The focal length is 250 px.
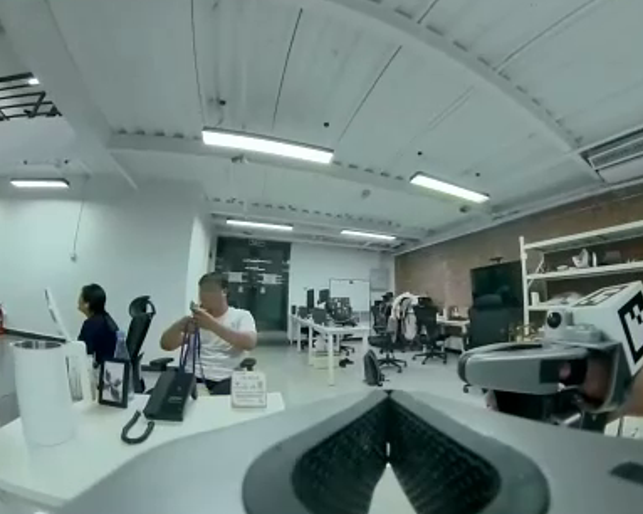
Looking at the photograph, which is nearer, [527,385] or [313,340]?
[527,385]

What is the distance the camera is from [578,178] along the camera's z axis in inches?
92.40

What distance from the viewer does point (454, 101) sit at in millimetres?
1882

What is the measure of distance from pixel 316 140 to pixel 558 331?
297.3 centimetres

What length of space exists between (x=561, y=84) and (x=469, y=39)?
3.126ft

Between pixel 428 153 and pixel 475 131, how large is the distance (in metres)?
0.648

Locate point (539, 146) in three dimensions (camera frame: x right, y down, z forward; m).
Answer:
(2.419, -1.347, 2.101)

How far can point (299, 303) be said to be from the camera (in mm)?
5095

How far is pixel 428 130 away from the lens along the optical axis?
234.0cm

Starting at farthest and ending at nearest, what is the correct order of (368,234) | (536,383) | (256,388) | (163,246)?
(368,234) → (163,246) → (256,388) → (536,383)

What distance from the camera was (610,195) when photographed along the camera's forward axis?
192.1cm

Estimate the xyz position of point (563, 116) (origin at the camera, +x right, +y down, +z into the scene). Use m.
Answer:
(2.231, -1.451, 1.573)

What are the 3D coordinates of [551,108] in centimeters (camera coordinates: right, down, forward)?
(201.9, -146.0, 154.2)

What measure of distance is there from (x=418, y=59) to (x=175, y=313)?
13.931ft

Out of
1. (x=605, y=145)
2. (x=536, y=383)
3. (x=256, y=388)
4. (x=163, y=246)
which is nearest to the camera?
(x=536, y=383)

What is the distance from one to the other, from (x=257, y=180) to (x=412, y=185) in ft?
7.638

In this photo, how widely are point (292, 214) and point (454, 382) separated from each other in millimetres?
4027

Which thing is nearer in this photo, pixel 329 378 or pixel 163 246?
pixel 329 378

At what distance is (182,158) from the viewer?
3294 mm

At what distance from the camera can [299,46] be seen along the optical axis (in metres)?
1.617

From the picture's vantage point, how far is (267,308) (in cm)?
553.1

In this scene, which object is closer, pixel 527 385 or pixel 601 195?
pixel 527 385

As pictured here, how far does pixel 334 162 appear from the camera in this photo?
320.4 centimetres
